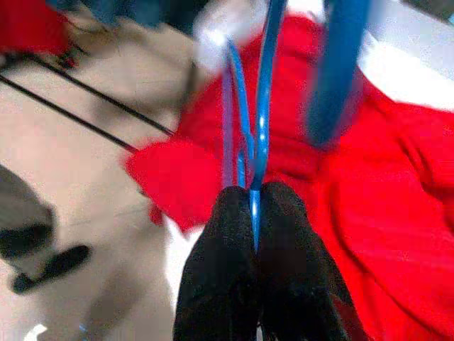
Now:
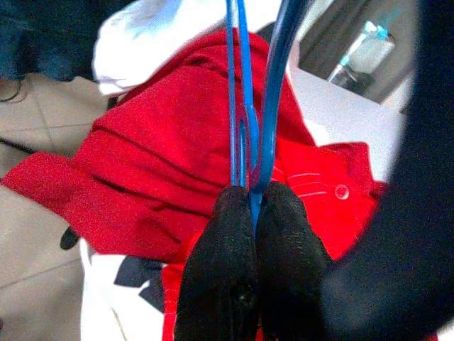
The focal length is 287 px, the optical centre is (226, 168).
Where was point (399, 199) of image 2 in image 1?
on the gripper
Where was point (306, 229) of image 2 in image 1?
on the gripper
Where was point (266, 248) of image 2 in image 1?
on the gripper
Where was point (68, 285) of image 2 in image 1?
[144, 226]
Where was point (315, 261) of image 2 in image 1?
on the gripper
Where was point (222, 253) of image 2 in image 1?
on the gripper
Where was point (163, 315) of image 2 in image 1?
hidden
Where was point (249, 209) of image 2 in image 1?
on the gripper
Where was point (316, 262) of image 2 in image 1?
on the gripper
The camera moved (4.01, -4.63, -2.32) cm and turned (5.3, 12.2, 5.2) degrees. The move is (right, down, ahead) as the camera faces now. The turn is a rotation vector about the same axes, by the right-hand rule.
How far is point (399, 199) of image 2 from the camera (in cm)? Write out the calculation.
Same point in image 1: it moves with the camera, so can't triangulate
Depth by eye ≈ 5.7 cm
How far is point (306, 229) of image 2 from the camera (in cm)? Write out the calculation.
Same point in image 1: it moves with the camera, so can't triangulate
Depth by eye ≈ 6.9 cm
